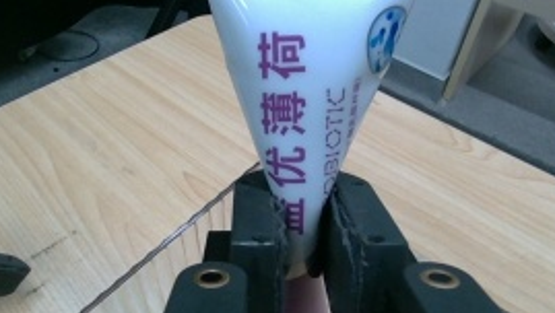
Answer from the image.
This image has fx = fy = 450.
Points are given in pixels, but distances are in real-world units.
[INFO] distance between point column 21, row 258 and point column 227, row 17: 245 mm.
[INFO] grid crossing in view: No.
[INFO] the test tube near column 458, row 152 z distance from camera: Not found.
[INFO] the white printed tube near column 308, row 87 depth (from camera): 75 mm.
